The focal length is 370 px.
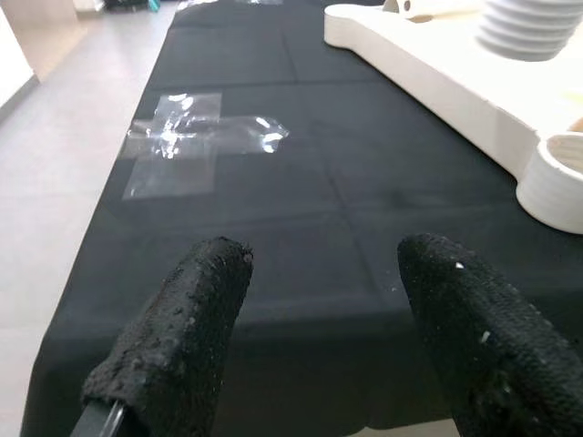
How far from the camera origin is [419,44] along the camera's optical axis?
0.370 meters

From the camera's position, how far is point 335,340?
0.178 meters

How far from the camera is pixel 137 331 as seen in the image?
6.1 cm

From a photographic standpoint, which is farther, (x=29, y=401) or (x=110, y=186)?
(x=110, y=186)

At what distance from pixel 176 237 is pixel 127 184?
73 millimetres

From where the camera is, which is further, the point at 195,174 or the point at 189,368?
the point at 195,174

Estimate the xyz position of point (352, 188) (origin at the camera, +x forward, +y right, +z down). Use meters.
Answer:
(0.264, 0.040, -0.021)

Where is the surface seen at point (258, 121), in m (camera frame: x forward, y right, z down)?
(0.336, -0.034, -0.087)

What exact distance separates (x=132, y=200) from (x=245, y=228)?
3.35 inches

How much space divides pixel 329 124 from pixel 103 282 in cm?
22.4

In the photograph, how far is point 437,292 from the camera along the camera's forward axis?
7.9 centimetres

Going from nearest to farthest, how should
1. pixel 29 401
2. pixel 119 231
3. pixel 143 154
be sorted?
1. pixel 29 401
2. pixel 119 231
3. pixel 143 154

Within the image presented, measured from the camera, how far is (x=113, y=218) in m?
0.239

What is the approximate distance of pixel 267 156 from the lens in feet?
0.964

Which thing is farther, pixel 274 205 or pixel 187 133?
pixel 187 133

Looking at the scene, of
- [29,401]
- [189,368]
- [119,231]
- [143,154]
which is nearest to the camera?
[189,368]

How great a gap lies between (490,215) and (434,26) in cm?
26.8

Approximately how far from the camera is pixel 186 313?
64mm

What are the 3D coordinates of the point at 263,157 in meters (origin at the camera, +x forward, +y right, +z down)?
(0.291, -0.025, -0.047)

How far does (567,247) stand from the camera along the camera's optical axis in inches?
8.68

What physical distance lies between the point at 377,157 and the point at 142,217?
17.9cm

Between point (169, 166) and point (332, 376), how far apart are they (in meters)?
0.191

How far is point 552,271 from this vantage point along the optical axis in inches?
8.11
